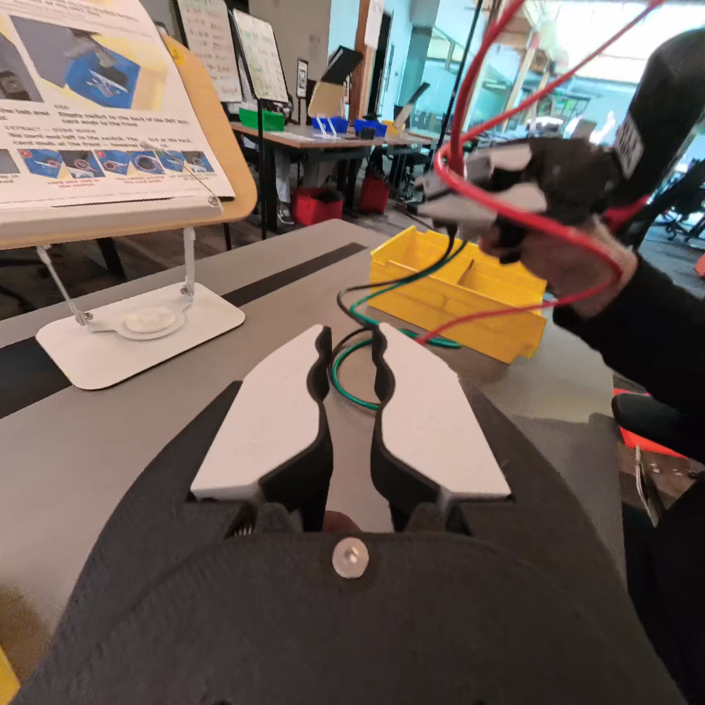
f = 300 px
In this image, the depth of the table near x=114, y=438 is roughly 30.2 cm.
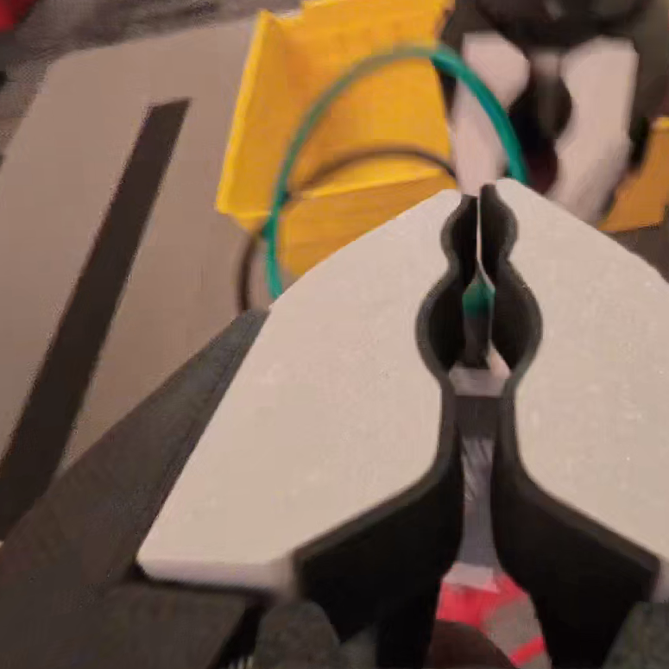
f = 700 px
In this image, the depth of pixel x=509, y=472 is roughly 7.2 cm.
